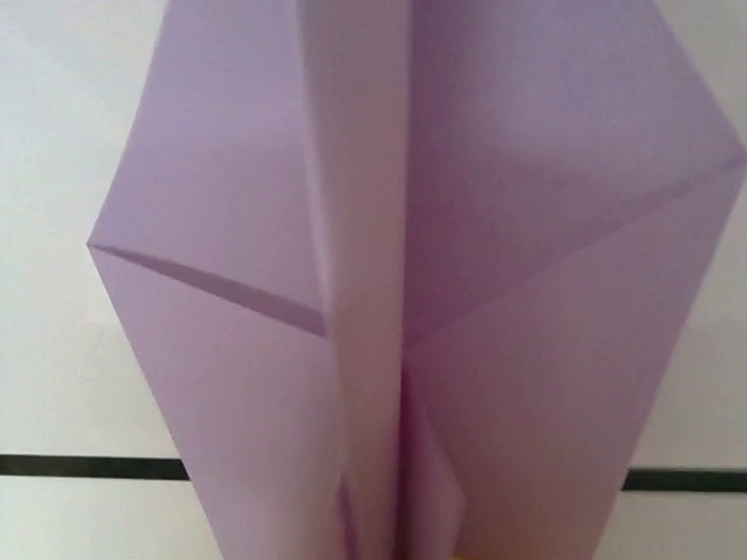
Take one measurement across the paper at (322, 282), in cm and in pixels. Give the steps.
True span ~ 10.0 cm
Edge pixels: (109, 197), (647, 412)
Span in the image = sqrt((647 - 109)**2 + (412 - 197)**2) = 579 px
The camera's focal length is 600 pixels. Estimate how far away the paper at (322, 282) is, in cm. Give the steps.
Depth = focal length * true span / span in the image = 600 * 10.0 / 579 = 10.4 cm
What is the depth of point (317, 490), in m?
0.098
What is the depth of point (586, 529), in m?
0.097
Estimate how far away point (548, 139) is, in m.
0.095
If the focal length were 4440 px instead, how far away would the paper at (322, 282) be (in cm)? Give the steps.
Depth = focal length * true span / span in the image = 4440 * 10.0 / 579 = 76.7 cm
